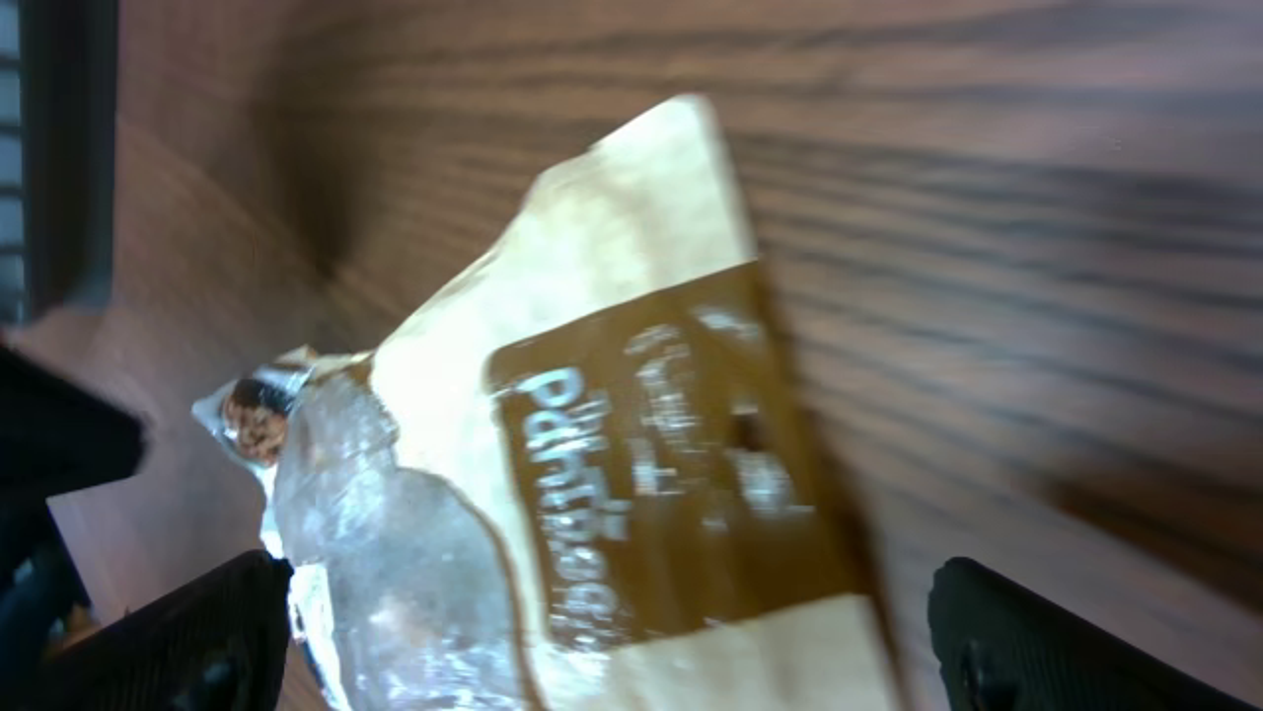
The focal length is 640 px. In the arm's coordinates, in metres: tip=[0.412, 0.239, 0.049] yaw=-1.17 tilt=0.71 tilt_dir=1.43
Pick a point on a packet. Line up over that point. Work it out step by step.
Packet: pixel (545, 502)
Spot straight below the gripper: (754, 509)
Offset right in the picture ≈ -0.044 m
Offset up in the picture ≈ -0.003 m
Picture right, in the arm's axes = (cos(yaw), sin(yaw)) = (cos(-1.17), sin(-1.17)) = (0.390, -0.921)
Picture up, in the arm's axes = (-sin(yaw), cos(yaw)) = (0.921, 0.390)
Move = offset right × picture right + offset up × picture up = -0.044 × (0.390, -0.921) + (-0.003) × (0.921, 0.390) = (-0.020, 0.039) m
New position = tip + move = (0.412, 0.239) + (-0.020, 0.039) = (0.392, 0.278) m
Length of the move = √((-0.020)² + 0.039²) = 0.044 m
Already lined up (within 0.02 m)? 0.044 ≥ 0.02, so no
